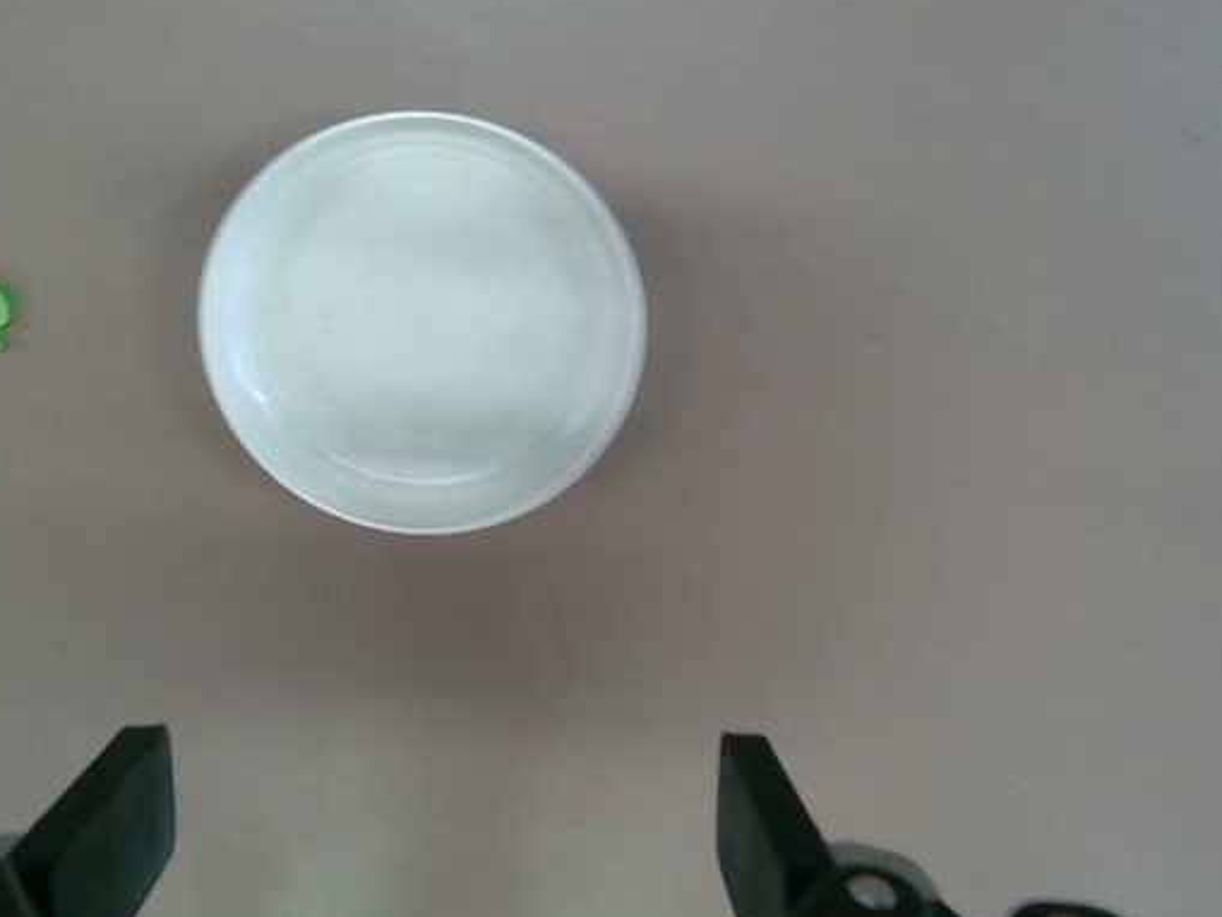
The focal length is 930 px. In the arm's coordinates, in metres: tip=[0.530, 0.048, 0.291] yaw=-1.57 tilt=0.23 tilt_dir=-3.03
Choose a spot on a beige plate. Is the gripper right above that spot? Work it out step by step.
Beige plate: pixel (423, 325)
Where the gripper would land: (467, 331)
Gap right in the image ≈ -0.020 m
Gap up in the image ≈ 0.003 m
Image right, in the arm's axes = (cos(yaw), sin(yaw)) = (cos(-1.57), sin(-1.57)) = (0.001, -1.000)
Image up, in the arm's axes = (-sin(yaw), cos(yaw)) = (1.000, 0.001)
Move = gap right × image right + gap up × image up = -0.020 × (0.001, -1.000) + 0.003 × (1.000, 0.001) = (0.003, 0.020) m
New position = tip + move = (0.530, 0.048) + (0.003, 0.020) = (0.533, 0.068) m
Length of the move = √(0.003² + 0.020²) = 0.02022 m
Lined up (within 0.02 m)? 0.02022 ≥ 0.02, so no
